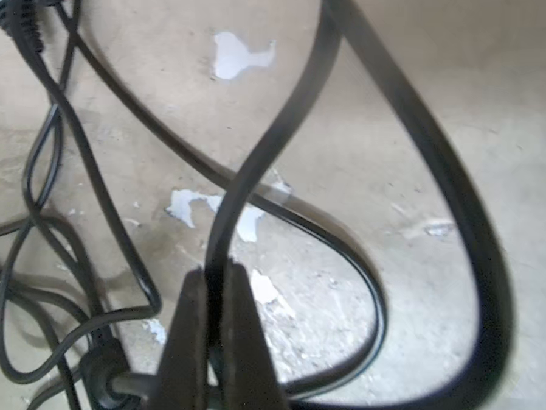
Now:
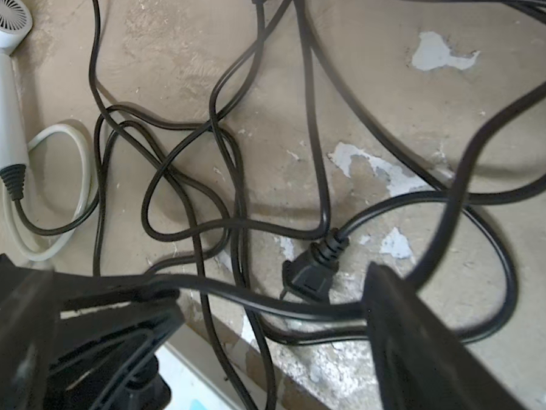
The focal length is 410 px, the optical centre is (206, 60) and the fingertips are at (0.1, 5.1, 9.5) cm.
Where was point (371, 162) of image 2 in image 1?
[210, 204]
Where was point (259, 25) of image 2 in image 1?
[43, 80]
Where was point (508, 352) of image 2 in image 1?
[397, 367]
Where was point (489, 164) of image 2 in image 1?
[320, 167]
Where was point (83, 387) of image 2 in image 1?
out of view
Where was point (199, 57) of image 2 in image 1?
[1, 137]
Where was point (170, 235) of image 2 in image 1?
[35, 372]
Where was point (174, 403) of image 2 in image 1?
out of view
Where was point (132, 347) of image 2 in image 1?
out of view
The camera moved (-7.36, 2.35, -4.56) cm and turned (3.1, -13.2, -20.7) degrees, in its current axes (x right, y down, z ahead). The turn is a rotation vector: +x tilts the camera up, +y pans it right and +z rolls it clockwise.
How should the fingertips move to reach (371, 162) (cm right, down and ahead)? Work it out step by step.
Match in image 1: (210, 204)
Lens distortion: small
With the camera's turn undone = (210, 204) rotated by (-3.1, 13.2, 20.7) degrees = (247, 240)
Shift in x = 247 - 371 = -124 px
Pixels from centre = 247 - 206 = 41 px
Depth = (focal length × move right - pixels from centre × move ahead) / shift = (410 × (-7.36) - 41 × (-4.56)) / (-124) = (-3017.6 - (-186.96)) / (-124) = -2830.64 / (-124) = 22.8 cm
Right of the camera ≈ 9.2 cm
Down from the camera ≈ 5.3 cm
From the fingertips = (right, down, depth) - fingertips = (9.2, 5.3, 22.8) - (0.1, 5.1, 9.5) = (9.1, 0.2, 13.3) cm
Between the fingers? no
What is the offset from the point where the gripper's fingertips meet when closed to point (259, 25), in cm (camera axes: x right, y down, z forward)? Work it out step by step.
Match in image 1: (43, 80)
Lens distortion: small
With the camera's turn undone = (43, 80) rotated by (-3.1, 13.2, 20.7) degrees = (142, 61)
Shift in x = 142 - 259 = -117 px
Pixels from centre = 142 - 206 = -64 px
Depth = (focal length × move right - pixels from centre × move ahead) / shift = (410 × (-7.36) - (-64) × (-4.56)) / (-117) = (-3017.6 - 291.84) / (-117) = -3309.44 / (-117) = 28.3 cm
Right of the camera ≈ 3.7 cm
Down from the camera ≈ -2.2 cm
From the fingertips = (right, down, depth) - fingertips = (3.7, -2.2, 28.3) - (0.1, 5.1, 9.5) = (3.6, -7.3, 18.8) cm
Between the fingers? no
